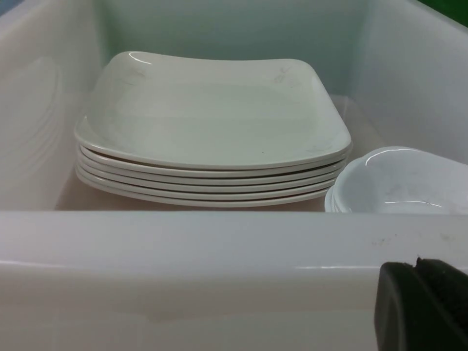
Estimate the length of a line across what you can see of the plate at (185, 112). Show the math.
True size ≈ 24.0 cm
Opposite edges: (89, 106), (341, 119)
Size in the image = √((341 − 89)² + (119 − 106)²) = 252 px
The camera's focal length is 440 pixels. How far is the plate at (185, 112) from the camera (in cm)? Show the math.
Depth = focal length × true size / size in the image = 440 × 24.0 / 252 = 41.9 cm
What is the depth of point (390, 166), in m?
0.316
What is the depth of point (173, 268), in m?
0.143
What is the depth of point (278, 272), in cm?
14.2
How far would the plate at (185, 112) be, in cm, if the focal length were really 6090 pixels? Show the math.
Depth = focal length × true size / size in the image = 6090 × 24.0 / 252 = 580.0 cm
